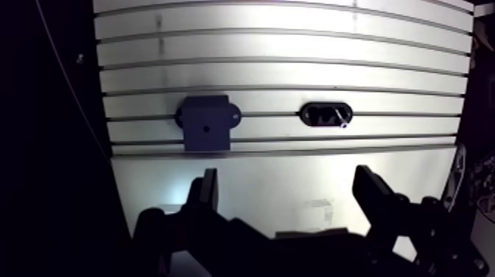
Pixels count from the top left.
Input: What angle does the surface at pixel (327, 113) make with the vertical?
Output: 50 degrees
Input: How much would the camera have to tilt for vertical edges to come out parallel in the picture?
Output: 69 degrees
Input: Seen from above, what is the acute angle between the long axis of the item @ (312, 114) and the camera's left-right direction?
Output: 1 degree
